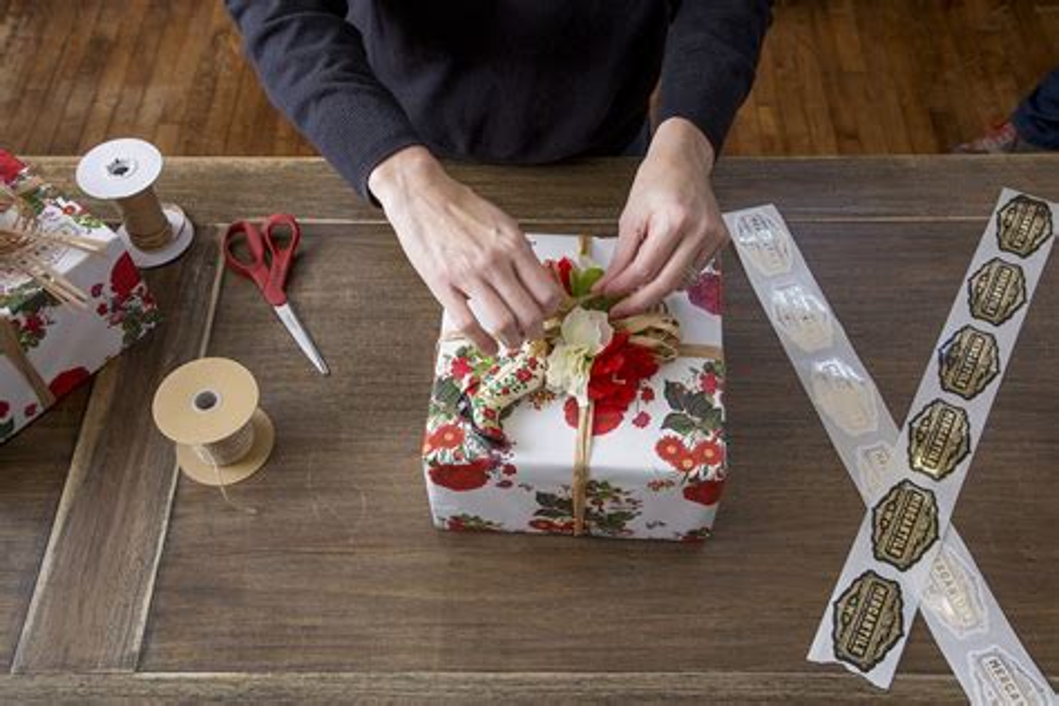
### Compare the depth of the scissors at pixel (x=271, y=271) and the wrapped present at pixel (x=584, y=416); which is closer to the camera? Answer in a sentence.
The nearer one is the wrapped present.

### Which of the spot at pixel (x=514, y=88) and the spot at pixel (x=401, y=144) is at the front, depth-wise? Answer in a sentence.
It looks like the spot at pixel (x=401, y=144) is nearer.

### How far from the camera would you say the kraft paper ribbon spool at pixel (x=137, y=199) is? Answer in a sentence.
The camera is 4.7 feet from the kraft paper ribbon spool at pixel (x=137, y=199).

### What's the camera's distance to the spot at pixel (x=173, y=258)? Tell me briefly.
Depth: 4.9 feet.

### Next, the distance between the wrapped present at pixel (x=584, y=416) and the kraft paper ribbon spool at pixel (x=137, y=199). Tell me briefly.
1.6 feet

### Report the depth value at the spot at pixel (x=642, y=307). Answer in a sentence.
The depth is 4.2 feet.

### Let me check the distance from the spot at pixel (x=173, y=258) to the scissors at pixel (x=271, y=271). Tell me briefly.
Best guess: 0.3 feet.

